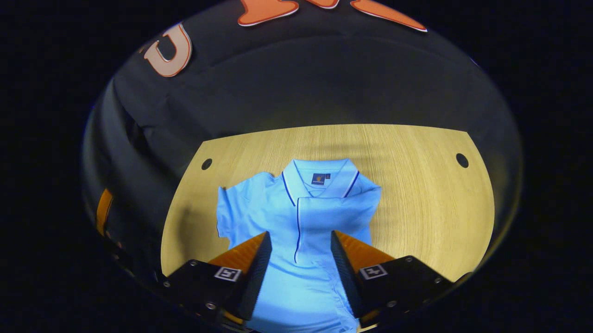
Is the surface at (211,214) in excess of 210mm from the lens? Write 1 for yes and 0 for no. 1
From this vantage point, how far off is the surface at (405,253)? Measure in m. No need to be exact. Maybe 0.18m.
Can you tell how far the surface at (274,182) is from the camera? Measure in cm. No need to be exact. 35cm from the camera.
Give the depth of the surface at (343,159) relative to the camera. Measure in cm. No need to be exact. It's roughly 34cm from the lens.
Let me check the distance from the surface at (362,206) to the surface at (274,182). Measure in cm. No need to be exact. Estimated: 21cm.
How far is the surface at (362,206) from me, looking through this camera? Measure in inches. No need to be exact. Depth: 10in.
